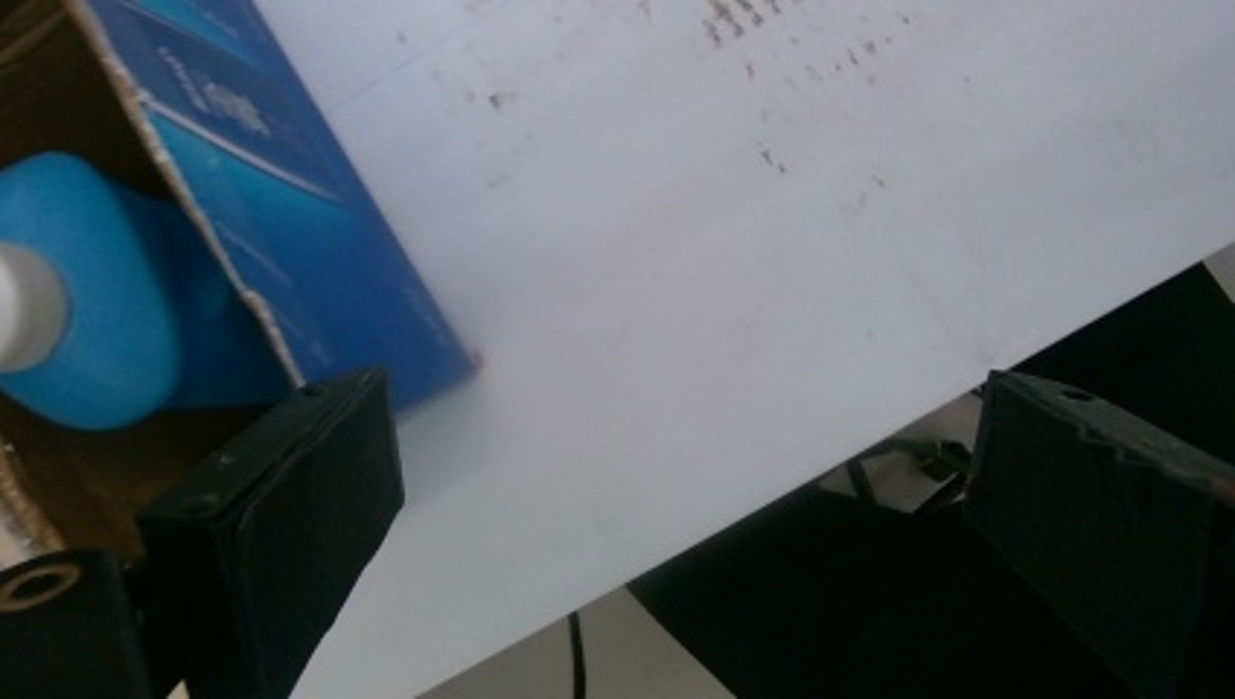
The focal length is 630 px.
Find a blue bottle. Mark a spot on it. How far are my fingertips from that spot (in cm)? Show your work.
Where the fingertips would meet: at (671, 392), depth ≈ 11.4 cm
Blue bottle: at (129, 333), depth ≈ 17.0 cm
Ahead = object depth - fingertip depth = 17.0 - 11.4 = 5.6 cm
Right of the fingertips ≈ -14.2 cm
Down from the fingertips ≈ -1.2 cm
Total distance = sqrt(ahead^2 + right^2 + down^2) = sqrt(5.6^2 + (-14.2)^2 + (-1.2)^2) = 15.3 cm
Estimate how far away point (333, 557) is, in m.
0.079
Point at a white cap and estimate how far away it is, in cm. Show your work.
Location: (33, 286)
Edges: (34, 254), (34, 365)
Size in the image = 365 - 254 = 111 px
Actual size ≈ 2.8 cm
Depth = focal length * actual size / size in the image = 630 * 2.8 / 111 = 15.9 cm
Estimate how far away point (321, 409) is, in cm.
8.1
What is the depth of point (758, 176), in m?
0.330
